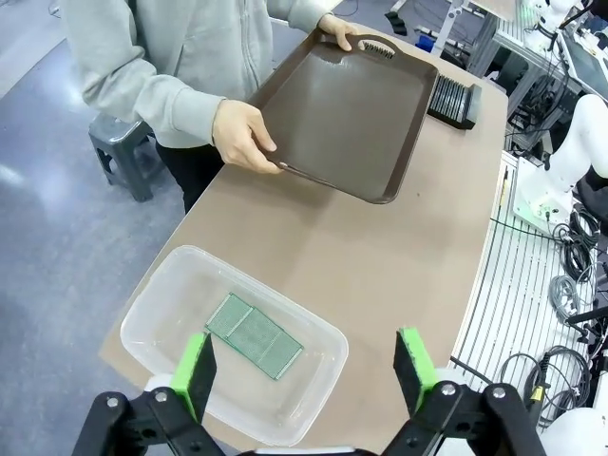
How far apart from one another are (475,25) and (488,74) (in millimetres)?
1478

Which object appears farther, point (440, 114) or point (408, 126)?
point (440, 114)

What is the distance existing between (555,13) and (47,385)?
3139 mm

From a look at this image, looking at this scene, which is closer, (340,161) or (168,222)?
(340,161)

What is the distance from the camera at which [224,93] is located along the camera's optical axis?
25.27 inches

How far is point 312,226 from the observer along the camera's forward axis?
0.68m

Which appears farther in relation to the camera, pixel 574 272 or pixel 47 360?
pixel 47 360

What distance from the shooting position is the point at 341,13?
258.1 cm

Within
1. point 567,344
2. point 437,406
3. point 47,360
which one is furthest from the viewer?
point 47,360

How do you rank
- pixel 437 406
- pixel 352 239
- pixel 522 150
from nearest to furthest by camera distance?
1. pixel 437 406
2. pixel 352 239
3. pixel 522 150

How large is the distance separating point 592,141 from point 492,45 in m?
1.23

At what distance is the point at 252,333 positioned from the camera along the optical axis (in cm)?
58.0

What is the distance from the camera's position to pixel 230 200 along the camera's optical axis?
689 mm

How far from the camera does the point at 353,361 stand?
1.901 ft

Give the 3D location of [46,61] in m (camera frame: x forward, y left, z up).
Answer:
(2.110, 2.284, 1.494)

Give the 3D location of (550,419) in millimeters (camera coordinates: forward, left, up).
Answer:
(658, -670, -516)

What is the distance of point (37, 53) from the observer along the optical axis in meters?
2.14

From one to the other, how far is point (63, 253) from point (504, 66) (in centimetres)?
305.3

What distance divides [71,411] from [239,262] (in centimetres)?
132.7

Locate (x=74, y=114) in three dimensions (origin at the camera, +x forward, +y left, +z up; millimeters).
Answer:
(1860, 1570, 792)

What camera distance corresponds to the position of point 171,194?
1671 mm

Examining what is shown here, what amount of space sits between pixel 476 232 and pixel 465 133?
0.30m

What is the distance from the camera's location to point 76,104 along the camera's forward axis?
6.217 ft
